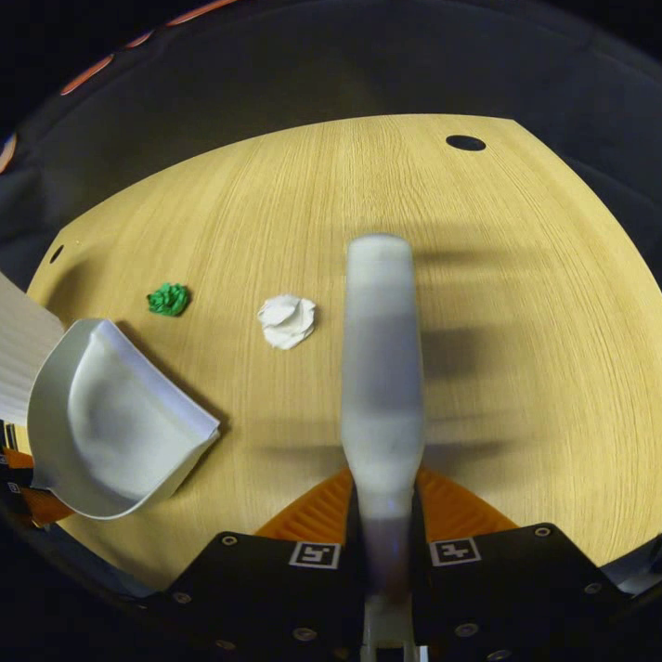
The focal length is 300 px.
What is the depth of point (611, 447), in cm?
14.5
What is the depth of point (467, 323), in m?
0.194
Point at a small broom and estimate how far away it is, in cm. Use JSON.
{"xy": [382, 365], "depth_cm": 12.0}
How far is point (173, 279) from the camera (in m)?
0.240
